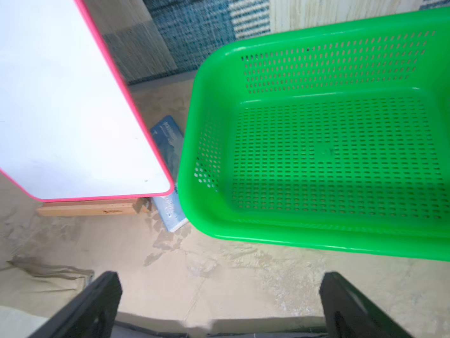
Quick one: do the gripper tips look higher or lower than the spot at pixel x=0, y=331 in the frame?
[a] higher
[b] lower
a
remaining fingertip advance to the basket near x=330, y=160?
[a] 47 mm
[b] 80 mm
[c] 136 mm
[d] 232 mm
d
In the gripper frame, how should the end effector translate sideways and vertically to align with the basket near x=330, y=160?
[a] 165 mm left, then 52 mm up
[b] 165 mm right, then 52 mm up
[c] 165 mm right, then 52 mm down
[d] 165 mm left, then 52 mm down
c
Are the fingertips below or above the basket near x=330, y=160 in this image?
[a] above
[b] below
b
